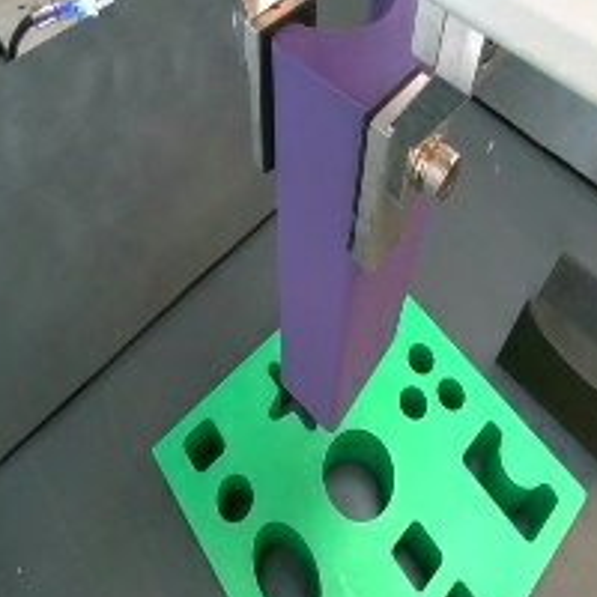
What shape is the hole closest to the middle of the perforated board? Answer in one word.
Round
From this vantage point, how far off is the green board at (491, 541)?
Depth: 32.8 centimetres.
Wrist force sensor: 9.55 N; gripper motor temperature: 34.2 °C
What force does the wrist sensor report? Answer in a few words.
9.55 N
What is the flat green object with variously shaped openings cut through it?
A board with shaped holes
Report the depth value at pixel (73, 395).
Close to 42.7 centimetres.
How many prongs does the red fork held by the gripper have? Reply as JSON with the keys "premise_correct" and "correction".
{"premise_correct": false, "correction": "The gripper is holding a purple block with a curved recess, not a red fork."}
